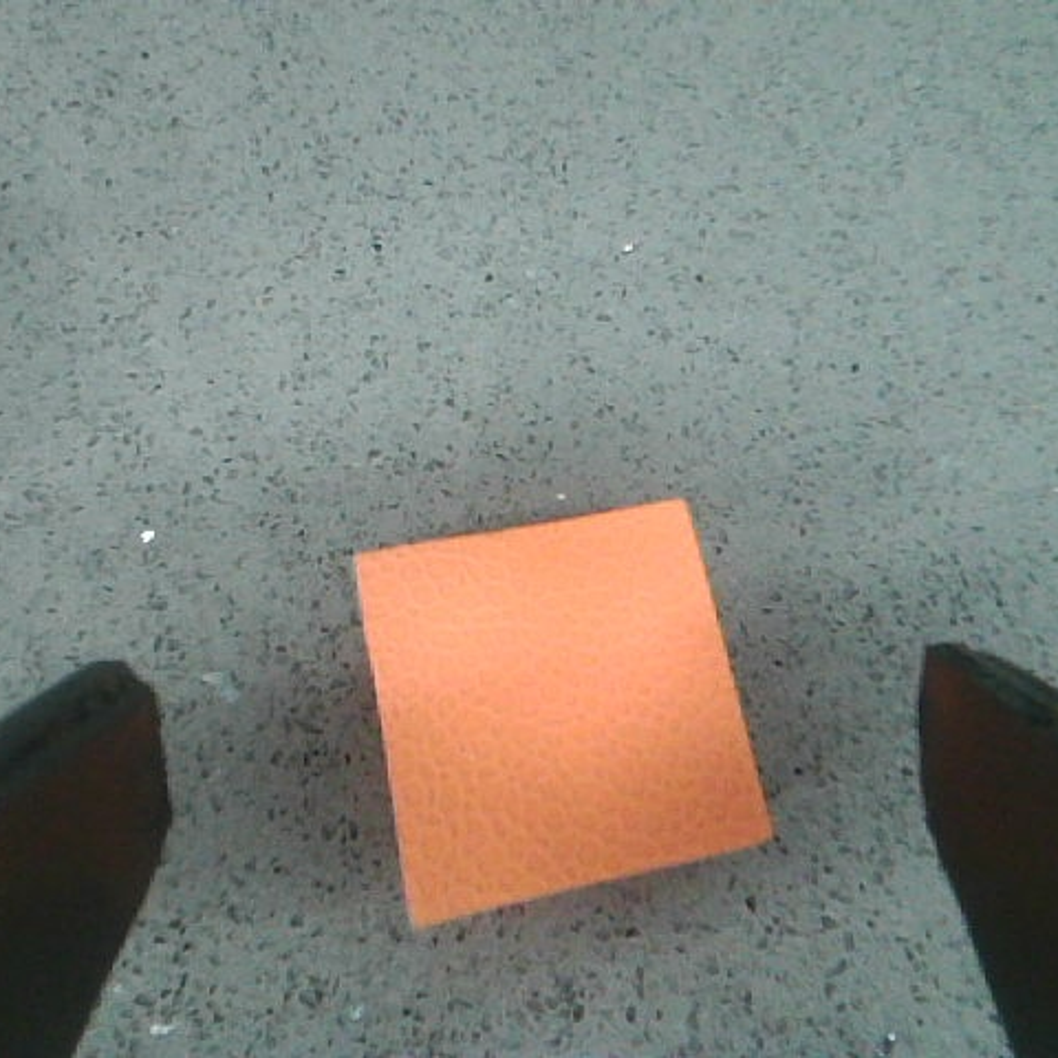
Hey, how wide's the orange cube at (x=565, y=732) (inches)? I'd say 2.3 inches.
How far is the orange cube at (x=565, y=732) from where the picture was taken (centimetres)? It's roughly 18.0 centimetres from the lens.
